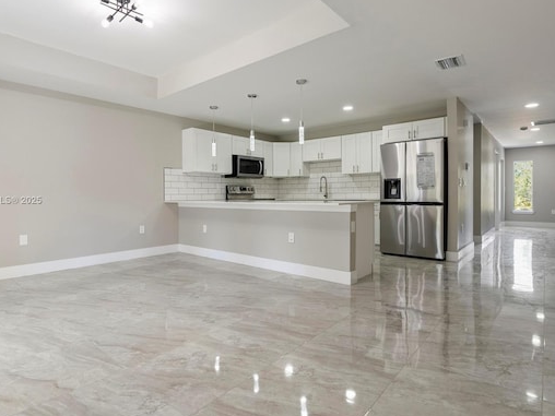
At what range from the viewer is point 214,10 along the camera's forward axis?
2.86m

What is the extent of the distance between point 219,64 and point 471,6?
240cm

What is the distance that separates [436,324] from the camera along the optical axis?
104 inches

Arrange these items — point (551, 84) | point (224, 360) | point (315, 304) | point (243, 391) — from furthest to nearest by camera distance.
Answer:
point (551, 84) > point (315, 304) > point (224, 360) > point (243, 391)

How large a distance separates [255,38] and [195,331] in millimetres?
2790

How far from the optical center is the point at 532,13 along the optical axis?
2.67m

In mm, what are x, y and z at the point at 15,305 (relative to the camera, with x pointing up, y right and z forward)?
(-883, -2379, 2903)

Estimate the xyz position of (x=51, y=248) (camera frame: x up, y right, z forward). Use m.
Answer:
(-0.53, -2.96, 4.21)

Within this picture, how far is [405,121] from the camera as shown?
19.9ft

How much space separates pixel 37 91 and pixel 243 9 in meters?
2.98

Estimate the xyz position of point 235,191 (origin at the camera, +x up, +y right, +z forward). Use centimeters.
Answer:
(33, -86, 670)

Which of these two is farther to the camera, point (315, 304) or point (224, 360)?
point (315, 304)

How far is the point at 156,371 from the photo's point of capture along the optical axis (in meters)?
1.85

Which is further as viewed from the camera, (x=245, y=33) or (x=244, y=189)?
(x=244, y=189)

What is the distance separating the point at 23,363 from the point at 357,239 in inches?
125

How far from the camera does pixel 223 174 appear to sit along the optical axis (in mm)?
6334

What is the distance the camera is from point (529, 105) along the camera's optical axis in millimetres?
5501

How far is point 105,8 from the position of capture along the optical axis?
2.79 meters

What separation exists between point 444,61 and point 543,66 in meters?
1.13

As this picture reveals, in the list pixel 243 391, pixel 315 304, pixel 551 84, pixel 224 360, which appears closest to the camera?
pixel 243 391

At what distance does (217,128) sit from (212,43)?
3.03 m

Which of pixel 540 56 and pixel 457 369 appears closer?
pixel 457 369

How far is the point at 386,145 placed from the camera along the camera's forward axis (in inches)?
219
